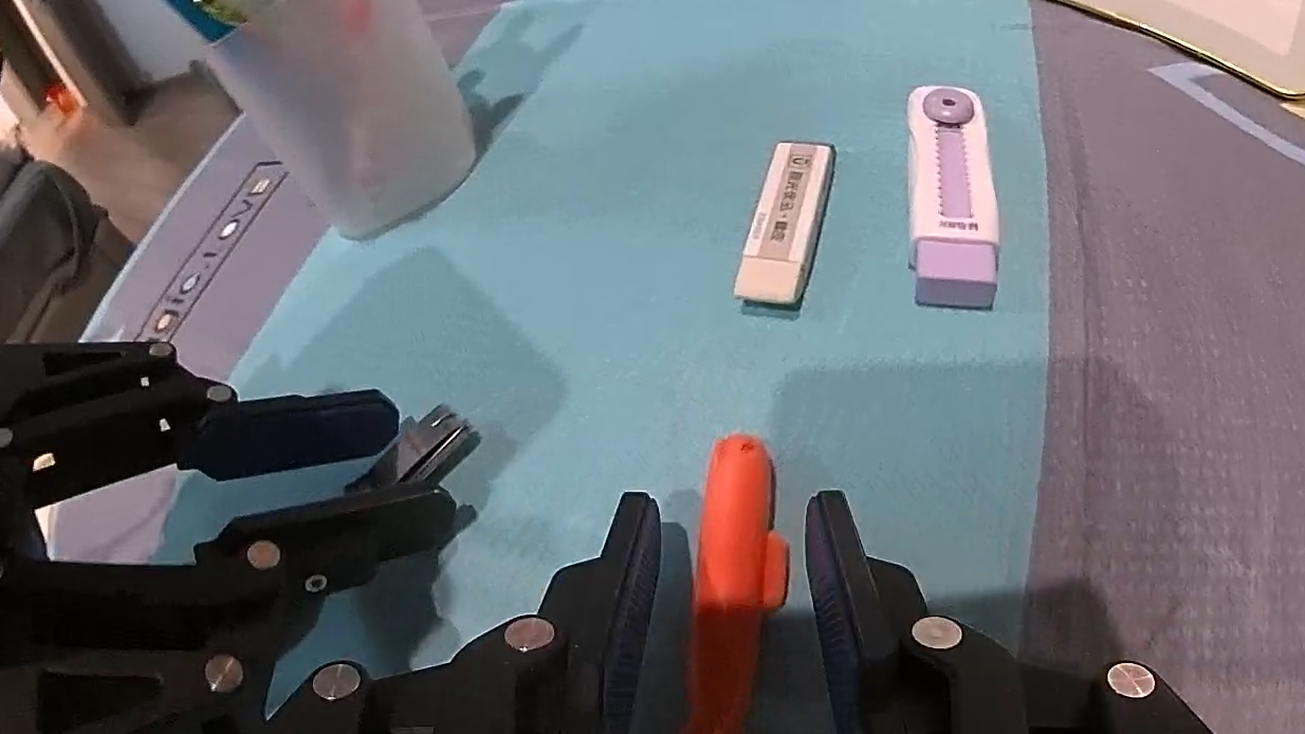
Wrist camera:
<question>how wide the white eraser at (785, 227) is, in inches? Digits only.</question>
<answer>0.7</answer>
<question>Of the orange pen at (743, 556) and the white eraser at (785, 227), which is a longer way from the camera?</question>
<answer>white eraser</answer>
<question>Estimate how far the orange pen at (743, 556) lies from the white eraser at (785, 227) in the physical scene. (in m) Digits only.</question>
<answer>0.085</answer>
